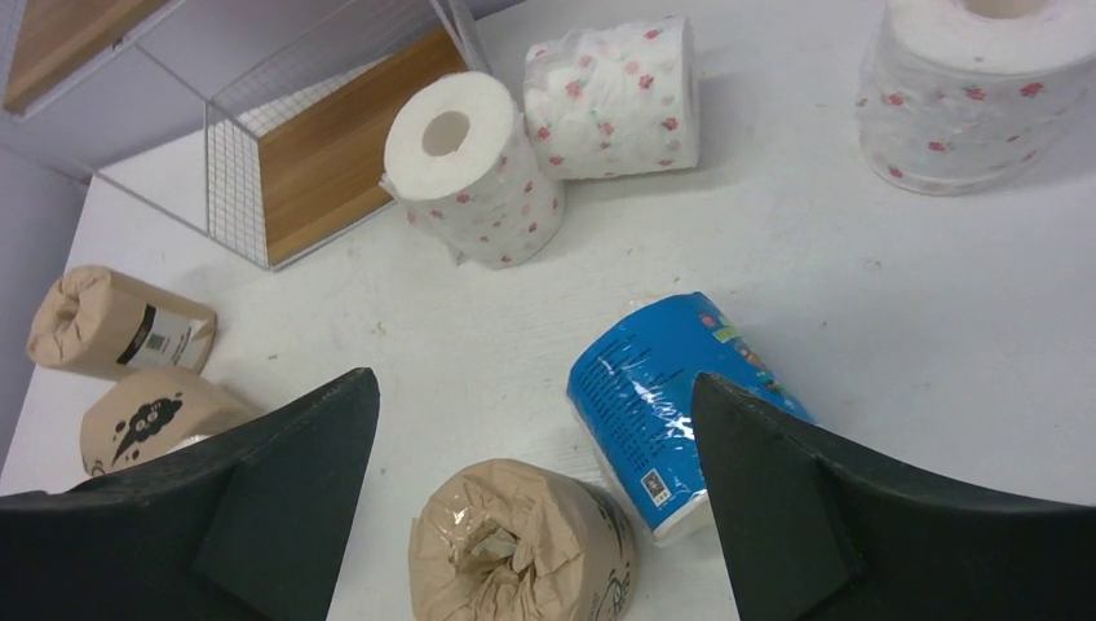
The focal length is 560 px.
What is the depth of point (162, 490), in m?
0.067
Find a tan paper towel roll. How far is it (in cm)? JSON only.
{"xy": [115, 329], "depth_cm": 50.0}
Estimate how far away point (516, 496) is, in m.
0.290
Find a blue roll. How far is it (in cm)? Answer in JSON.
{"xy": [675, 342], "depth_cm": 30.0}
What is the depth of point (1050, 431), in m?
0.312
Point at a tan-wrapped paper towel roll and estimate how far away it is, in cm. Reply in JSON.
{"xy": [522, 540], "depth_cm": 27.8}
